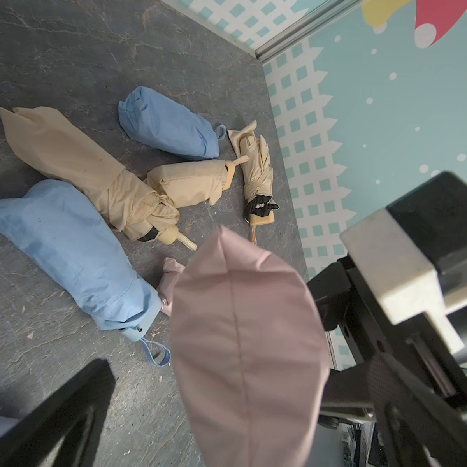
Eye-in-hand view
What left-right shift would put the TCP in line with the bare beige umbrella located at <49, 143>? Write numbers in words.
Left by seventeen centimetres

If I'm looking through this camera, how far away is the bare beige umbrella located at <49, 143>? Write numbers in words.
Twenty-four centimetres

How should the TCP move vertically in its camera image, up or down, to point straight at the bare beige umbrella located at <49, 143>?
Up

